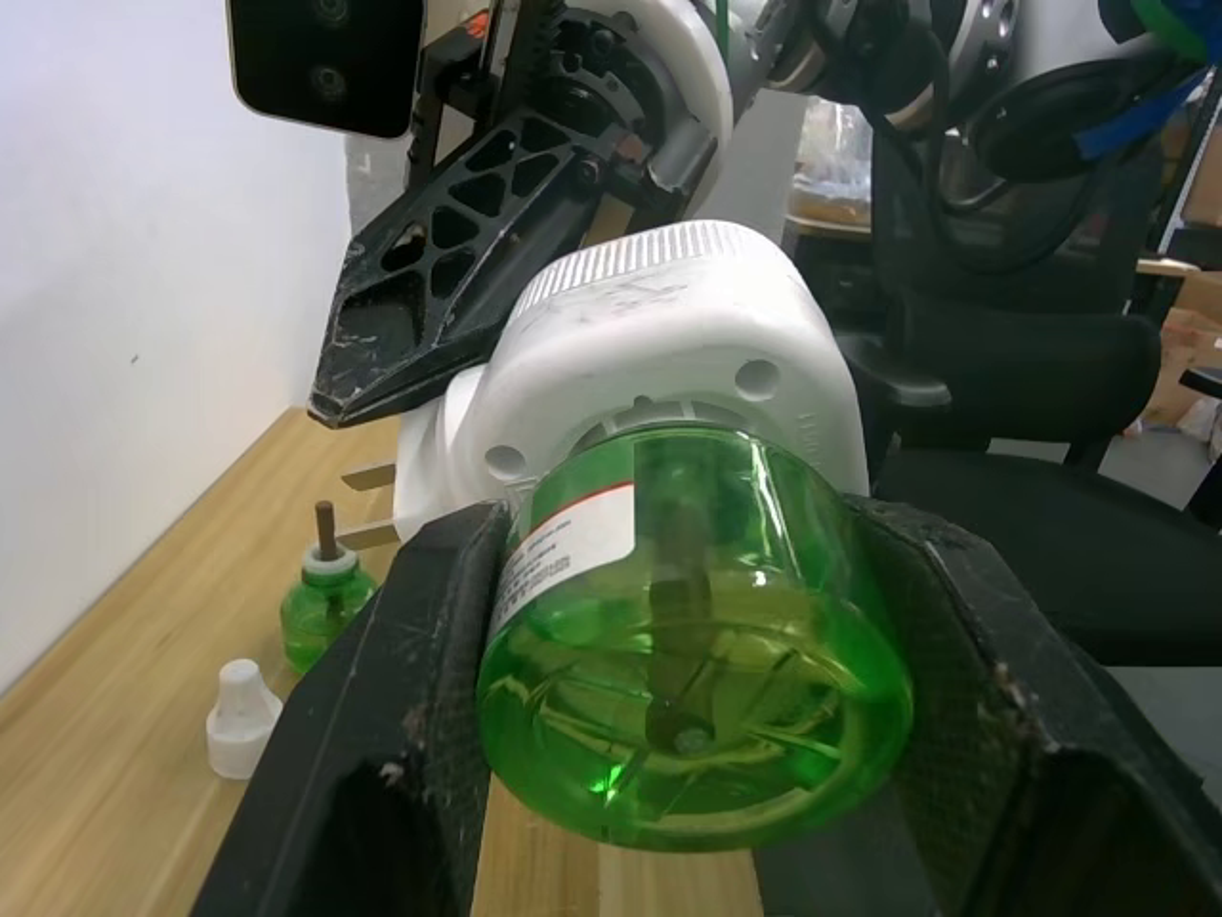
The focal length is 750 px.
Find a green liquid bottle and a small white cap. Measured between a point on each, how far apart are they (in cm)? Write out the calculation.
Green liquid bottle: at (694, 677), depth ≈ 7.1 cm
Small white cap: at (243, 717), depth ≈ 31.1 cm
Offset in the image plane ≈ 18.2 cm
Depth offset = 31.1 − 7.1 = 24.0 cm
Straight-line distance = √(offset in the image plane² + depth offset²) = √(18.2² + 24.0²) = 30.1 cm
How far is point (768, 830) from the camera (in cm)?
7.9
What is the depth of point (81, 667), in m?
0.366
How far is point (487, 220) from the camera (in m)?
0.121
